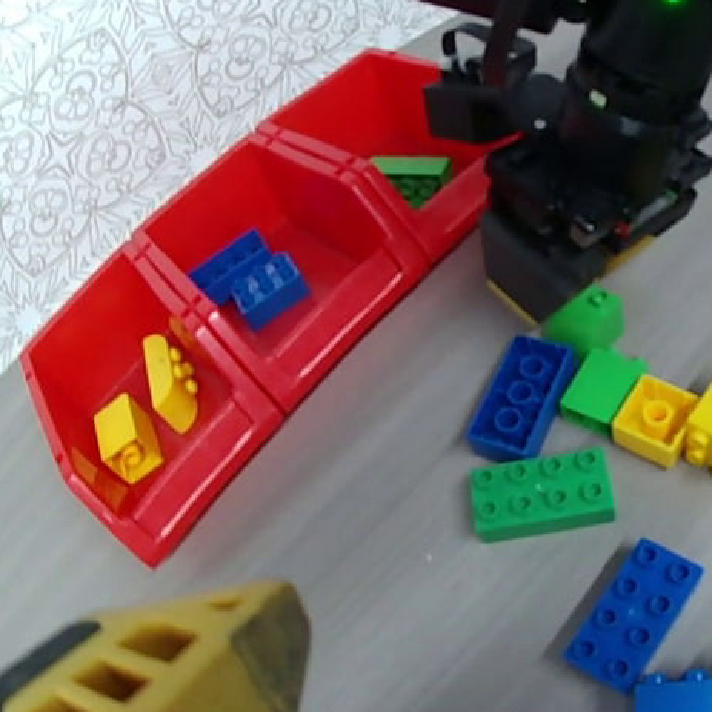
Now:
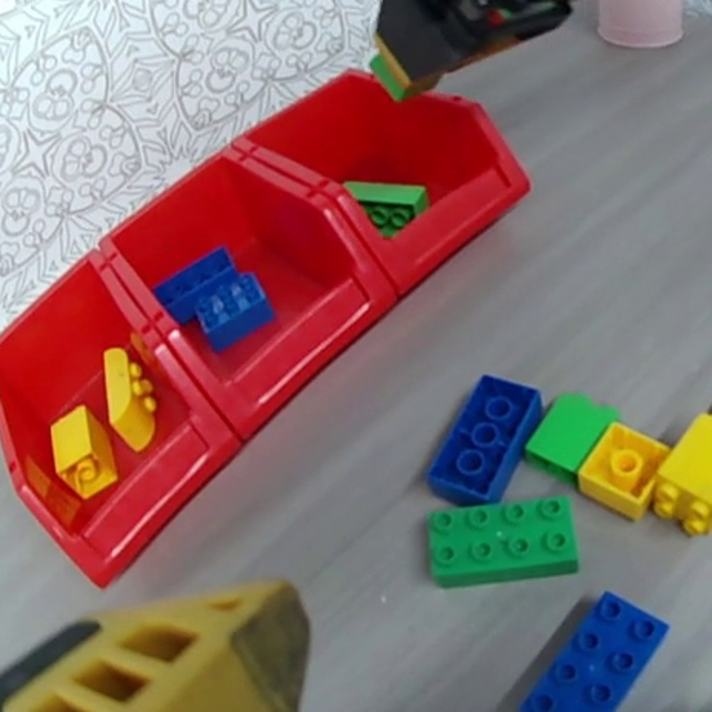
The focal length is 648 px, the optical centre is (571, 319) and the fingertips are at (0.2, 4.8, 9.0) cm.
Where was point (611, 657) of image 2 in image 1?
[649, 601]
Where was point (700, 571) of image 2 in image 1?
out of view
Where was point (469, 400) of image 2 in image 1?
[504, 360]
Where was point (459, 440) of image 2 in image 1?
[495, 399]
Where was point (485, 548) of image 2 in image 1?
[526, 501]
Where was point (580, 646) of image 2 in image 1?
[619, 591]
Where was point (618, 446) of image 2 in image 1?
[650, 397]
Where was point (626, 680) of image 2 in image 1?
[664, 622]
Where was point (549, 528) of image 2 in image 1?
[586, 479]
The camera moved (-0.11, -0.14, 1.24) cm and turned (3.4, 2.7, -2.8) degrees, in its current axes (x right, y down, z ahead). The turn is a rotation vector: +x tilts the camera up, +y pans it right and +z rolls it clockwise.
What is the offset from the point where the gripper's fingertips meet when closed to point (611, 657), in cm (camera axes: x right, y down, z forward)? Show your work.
In image 1: (649, 601)
Lens distortion: small
With the camera's turn undone = (649, 601) rotated by (-3.4, -2.7, 2.8) degrees = (605, 650)
Shift in y = 650 − 657 = -7 px, too small to triangulate
Depth ≈ 22.6 cm
Right of the camera ≈ 1.6 cm
Down from the camera ≈ 13.2 cm
Offset = (right, down, depth) − fingertips = (1.6, 13.2, 22.6) − (0.2, 4.8, 9.0) = (1.4, 8.4, 13.6) cm
Between the fingers? no
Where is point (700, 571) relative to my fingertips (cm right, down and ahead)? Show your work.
In image 1: out of view, so can't triangulate
Depth ≈ 27.0 cm
Right of the camera ≈ 5.8 cm
Down from the camera ≈ 11.3 cm
Offset = (right, down, depth) − fingertips = (5.8, 11.3, 27.0) − (0.2, 4.8, 9.0) = (5.6, 6.5, 18.0) cm
Between the fingers? no
